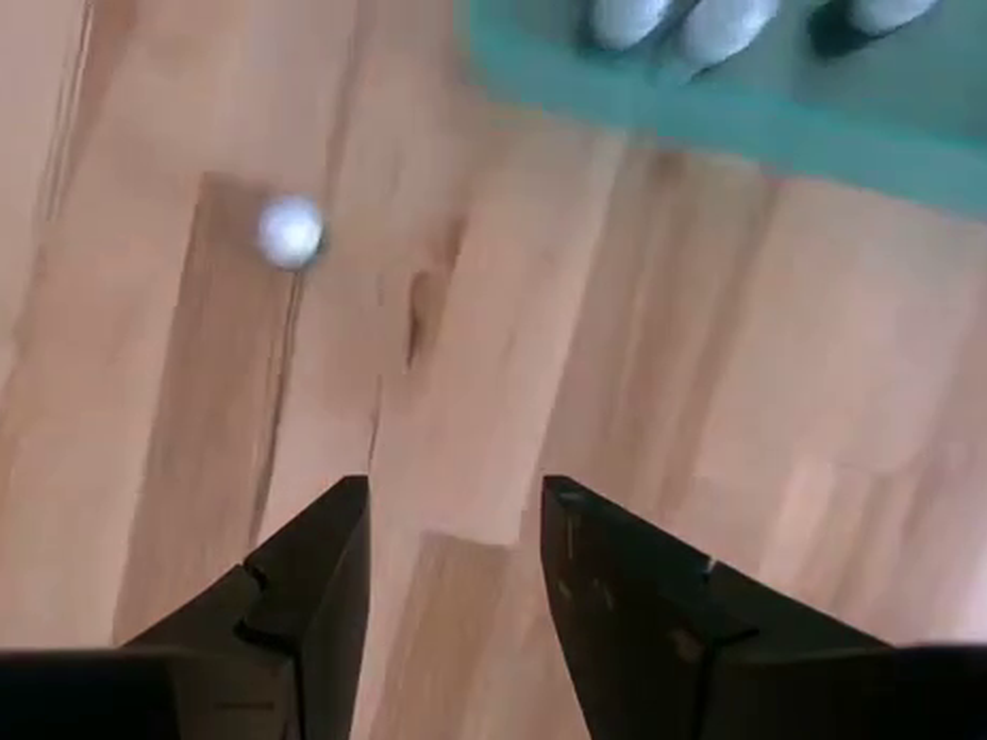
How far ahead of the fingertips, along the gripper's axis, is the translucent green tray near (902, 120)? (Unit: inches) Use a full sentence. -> For the fingertips to be even with the translucent green tray near (902, 120), the arm must advance 5.7 in.
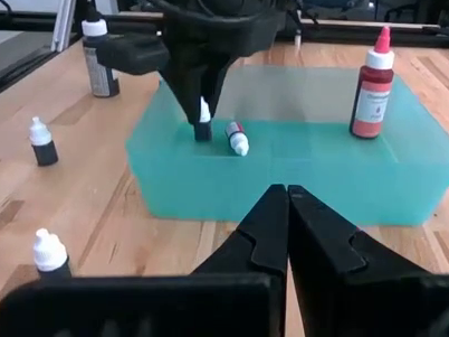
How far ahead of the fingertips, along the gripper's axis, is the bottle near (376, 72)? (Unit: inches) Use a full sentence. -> For the fingertips to be even with the bottle near (376, 72), the arm must advance 10.7 in.
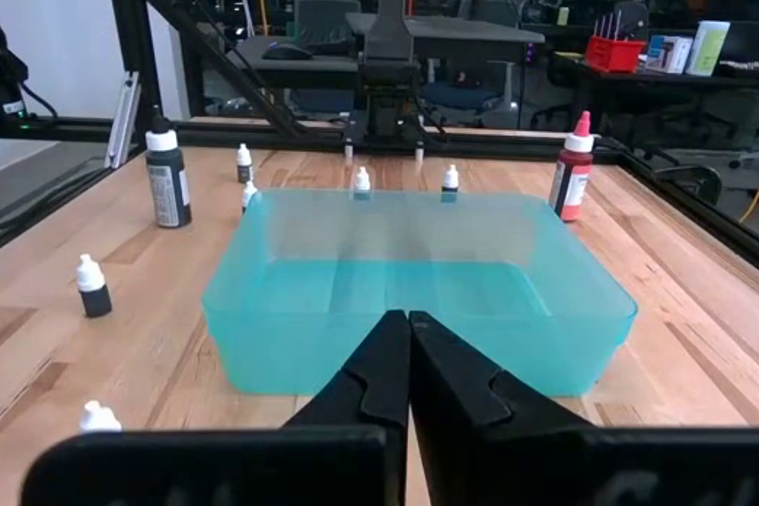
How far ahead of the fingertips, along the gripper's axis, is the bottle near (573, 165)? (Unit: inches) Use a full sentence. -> For the fingertips to be even with the bottle near (573, 165), the arm must advance 15.6 in.
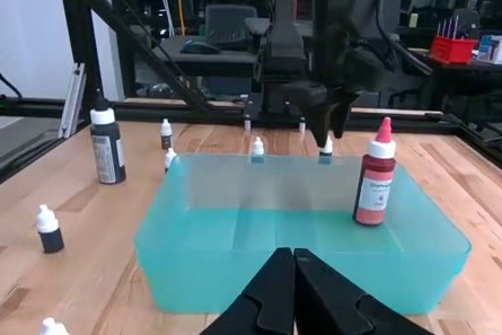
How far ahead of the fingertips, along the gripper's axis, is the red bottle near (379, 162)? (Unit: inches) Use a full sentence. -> For the fingertips to be even with the red bottle near (379, 162), the arm must advance 10.8 in.
